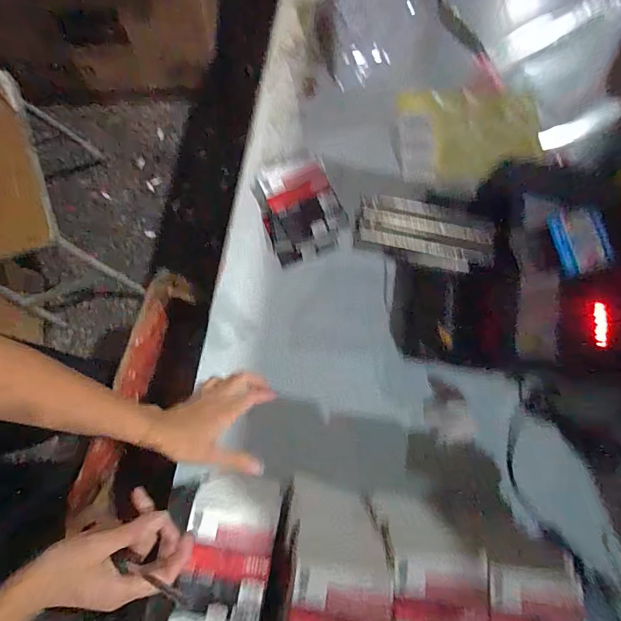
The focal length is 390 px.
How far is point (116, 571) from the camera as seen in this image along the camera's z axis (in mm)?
314

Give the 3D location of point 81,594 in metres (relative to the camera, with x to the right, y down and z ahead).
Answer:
(-0.186, 0.230, 0.309)

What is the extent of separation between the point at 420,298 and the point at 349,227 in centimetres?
15.4

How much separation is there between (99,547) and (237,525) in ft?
0.562

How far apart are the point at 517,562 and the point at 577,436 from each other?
21.6 centimetres

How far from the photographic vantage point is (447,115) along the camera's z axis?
0.661m

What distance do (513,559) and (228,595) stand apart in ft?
1.061

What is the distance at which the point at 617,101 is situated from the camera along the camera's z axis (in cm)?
66.6

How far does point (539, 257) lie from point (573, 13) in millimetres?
519

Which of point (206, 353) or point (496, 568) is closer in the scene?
point (496, 568)

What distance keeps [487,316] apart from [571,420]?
192 millimetres

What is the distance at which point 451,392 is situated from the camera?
575mm

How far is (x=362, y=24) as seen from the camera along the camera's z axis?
626 mm

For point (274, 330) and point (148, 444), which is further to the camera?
point (274, 330)

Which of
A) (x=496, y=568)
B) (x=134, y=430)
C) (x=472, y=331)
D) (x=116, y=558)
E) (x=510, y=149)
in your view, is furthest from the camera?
(x=510, y=149)

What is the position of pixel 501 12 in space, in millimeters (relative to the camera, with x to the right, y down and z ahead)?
(332, -522, 682)

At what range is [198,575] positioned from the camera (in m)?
0.419

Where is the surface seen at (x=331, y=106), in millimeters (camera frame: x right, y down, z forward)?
(36, -351, 662)

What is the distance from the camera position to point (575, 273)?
497mm

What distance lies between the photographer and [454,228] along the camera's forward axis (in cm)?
52.5

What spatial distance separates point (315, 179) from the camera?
61.0cm

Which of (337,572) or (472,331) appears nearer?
(337,572)

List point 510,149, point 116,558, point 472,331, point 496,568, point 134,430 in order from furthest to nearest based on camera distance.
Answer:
point 510,149
point 472,331
point 496,568
point 134,430
point 116,558
